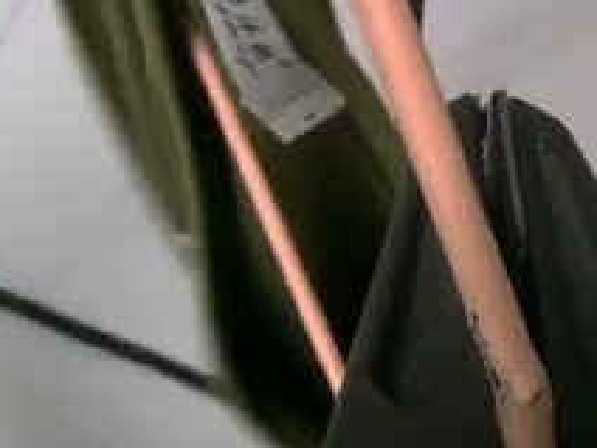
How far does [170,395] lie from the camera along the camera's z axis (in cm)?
118.5

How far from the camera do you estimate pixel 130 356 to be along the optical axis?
1211 millimetres

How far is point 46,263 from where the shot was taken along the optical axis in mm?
1273

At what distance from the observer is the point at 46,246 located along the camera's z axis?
128.7 cm

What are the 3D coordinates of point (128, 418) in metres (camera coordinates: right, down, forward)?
(-0.202, 0.235, 1.172)

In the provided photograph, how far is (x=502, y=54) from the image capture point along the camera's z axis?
1.414 meters

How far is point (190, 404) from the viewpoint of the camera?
117.9 cm

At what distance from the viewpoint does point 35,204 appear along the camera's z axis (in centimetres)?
131.8

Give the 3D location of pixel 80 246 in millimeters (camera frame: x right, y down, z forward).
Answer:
(-289, 27, 1287)

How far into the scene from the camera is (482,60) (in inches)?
55.58

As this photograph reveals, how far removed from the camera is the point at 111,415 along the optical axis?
1.174 m
